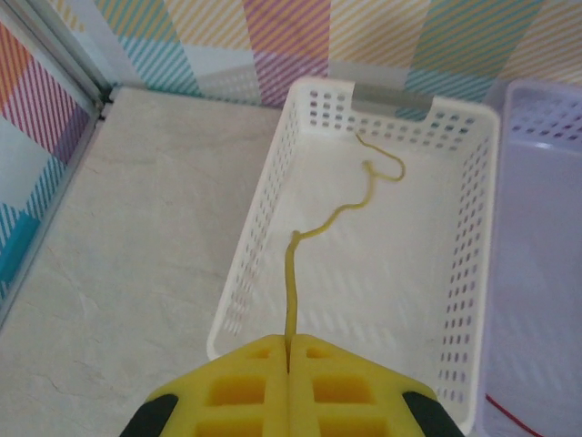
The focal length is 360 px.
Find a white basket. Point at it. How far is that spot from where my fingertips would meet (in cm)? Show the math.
Where the fingertips would meet: at (288, 355), depth ≈ 9.3 cm
White basket: at (393, 281), depth ≈ 37.0 cm
Ahead = object depth - fingertip depth = 37.0 - 9.3 = 27.7 cm
Right of the fingertips ≈ 11.1 cm
Down from the fingertips ≈ 2.9 cm
Straight-line distance = sqrt(ahead^2 + right^2 + down^2) = sqrt(27.7^2 + 11.1^2 + 2.9^2) = 30.0 cm
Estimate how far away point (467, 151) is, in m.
0.39
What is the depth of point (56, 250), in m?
0.42
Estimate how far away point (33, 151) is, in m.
0.46
